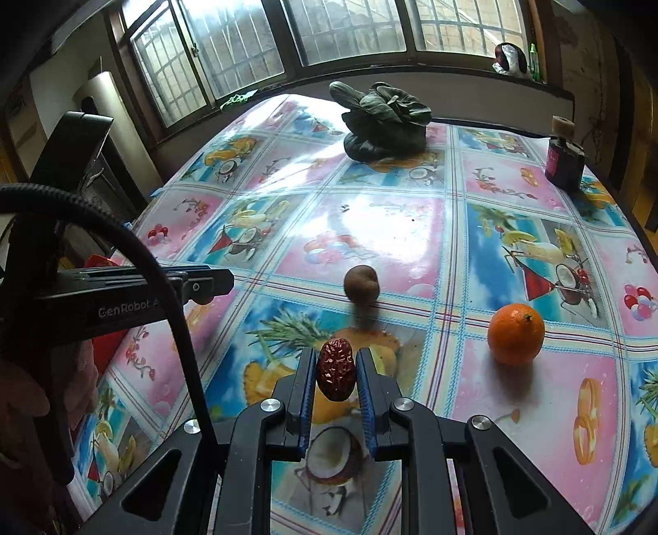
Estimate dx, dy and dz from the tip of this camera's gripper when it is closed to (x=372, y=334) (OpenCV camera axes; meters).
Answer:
(0.024, -0.011, 0.024)

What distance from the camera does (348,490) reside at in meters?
0.099

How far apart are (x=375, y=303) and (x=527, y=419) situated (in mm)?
122

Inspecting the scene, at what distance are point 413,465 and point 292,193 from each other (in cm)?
30.2

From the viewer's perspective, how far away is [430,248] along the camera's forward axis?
0.608 ft

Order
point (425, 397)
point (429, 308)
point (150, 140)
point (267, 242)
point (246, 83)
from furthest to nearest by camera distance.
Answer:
1. point (150, 140)
2. point (246, 83)
3. point (267, 242)
4. point (429, 308)
5. point (425, 397)

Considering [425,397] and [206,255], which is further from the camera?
[206,255]

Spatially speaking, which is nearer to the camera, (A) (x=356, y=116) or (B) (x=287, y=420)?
(B) (x=287, y=420)

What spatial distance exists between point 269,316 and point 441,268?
13.0 centimetres

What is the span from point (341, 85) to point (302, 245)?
28.7 cm

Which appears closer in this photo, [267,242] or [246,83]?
[267,242]

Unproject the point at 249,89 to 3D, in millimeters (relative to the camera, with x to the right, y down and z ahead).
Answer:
(-495, -1233, 1108)

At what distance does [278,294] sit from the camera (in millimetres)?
192

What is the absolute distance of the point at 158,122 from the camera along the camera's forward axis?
1350mm

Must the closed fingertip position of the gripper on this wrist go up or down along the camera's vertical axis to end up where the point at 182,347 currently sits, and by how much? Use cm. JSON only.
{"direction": "up", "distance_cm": 2.4}

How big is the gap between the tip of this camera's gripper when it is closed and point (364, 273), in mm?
59

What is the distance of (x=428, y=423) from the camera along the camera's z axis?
0.067 meters

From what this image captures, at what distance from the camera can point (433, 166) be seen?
0.271 metres

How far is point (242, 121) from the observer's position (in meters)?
0.410

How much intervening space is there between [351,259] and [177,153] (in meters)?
1.959

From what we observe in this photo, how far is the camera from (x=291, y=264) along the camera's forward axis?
209 mm

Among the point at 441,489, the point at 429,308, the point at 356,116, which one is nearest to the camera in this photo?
the point at 441,489

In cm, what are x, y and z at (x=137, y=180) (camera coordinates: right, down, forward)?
(-142.1, -83.0, 132.4)

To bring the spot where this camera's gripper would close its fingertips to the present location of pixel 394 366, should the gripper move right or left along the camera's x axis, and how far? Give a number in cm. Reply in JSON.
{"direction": "right", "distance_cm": 3.5}

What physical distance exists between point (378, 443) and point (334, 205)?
232mm

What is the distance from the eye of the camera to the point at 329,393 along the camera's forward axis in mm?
112

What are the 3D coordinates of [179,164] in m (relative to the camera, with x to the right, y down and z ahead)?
(-1.150, -0.971, 1.486)
